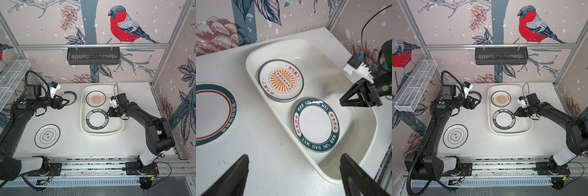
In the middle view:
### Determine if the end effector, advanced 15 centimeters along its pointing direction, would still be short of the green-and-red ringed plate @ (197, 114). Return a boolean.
true

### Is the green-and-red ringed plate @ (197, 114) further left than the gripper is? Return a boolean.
true

